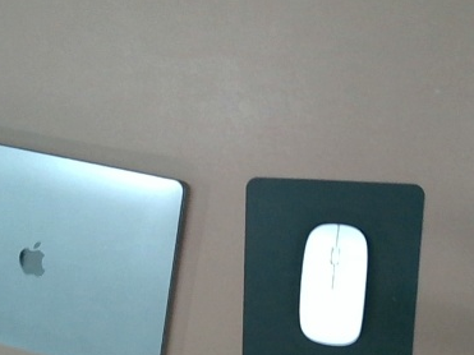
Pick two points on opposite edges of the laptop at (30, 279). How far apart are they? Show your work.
Physical size ≈ 21.1 cm
Endpoints: (17, 348), (55, 156)
Size in pixels = √((55 − 17)² + (348 − 156)²) = 196 px
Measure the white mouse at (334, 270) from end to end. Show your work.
Physical size ≈ 11.0 cm
Endpoints: (328, 344), (338, 224)
Size in pixels = √((338 − 328)² + (344 − 224)²) = 120 px
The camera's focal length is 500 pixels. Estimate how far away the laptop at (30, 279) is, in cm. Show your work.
Depth = focal length × physical size ÷ size in pixels = 500 × 21.1 ÷ 196 = 53.8 cm
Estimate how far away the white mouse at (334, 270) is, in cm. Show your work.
Depth = focal length × physical size ÷ size in pixels = 500 × 11.0 ÷ 120 = 45.8 cm
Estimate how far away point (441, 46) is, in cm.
42.5
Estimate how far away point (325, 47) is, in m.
0.44
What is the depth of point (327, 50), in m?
0.44
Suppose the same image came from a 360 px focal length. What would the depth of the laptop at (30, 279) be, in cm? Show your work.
Depth = focal length × physical size ÷ size in pixels = 360 × 21.1 ÷ 196 = 38.8 cm
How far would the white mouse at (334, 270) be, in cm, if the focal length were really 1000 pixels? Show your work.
Depth = focal length × physical size ÷ size in pixels = 1000 × 11.0 ÷ 120 = 91.7 cm
